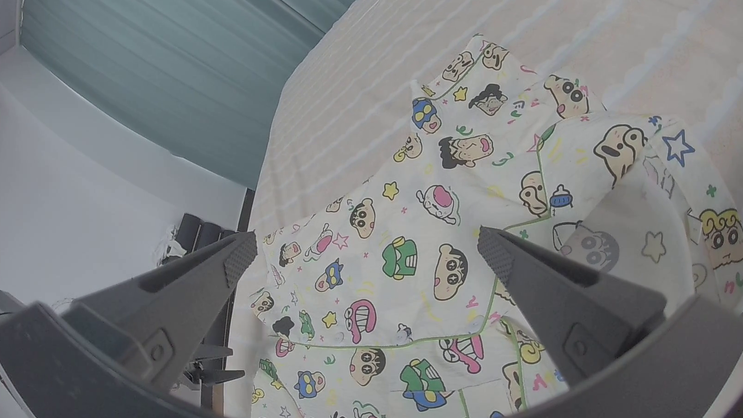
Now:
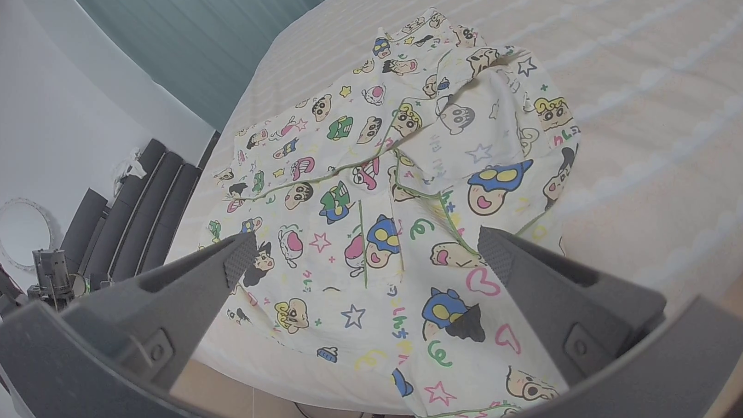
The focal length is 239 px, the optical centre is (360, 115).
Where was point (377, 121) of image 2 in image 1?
[457, 256]
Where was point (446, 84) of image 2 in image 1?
[566, 198]
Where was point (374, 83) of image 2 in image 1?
[431, 179]
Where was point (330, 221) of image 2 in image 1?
[422, 407]
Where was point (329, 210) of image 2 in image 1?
[416, 392]
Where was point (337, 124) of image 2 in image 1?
[393, 250]
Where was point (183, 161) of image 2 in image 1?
[221, 228]
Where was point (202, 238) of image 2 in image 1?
[257, 376]
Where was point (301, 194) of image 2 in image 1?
[370, 364]
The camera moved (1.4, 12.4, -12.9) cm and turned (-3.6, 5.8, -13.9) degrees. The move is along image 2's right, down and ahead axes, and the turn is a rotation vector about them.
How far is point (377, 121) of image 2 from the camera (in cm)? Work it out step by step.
Same point in image 1: (457, 256)
Lens distortion: too large to triangulate
Depth ≈ 33.4 cm
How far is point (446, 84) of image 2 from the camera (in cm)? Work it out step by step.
Same point in image 1: (566, 198)
Lens distortion: too large to triangulate
Depth ≈ 28.3 cm
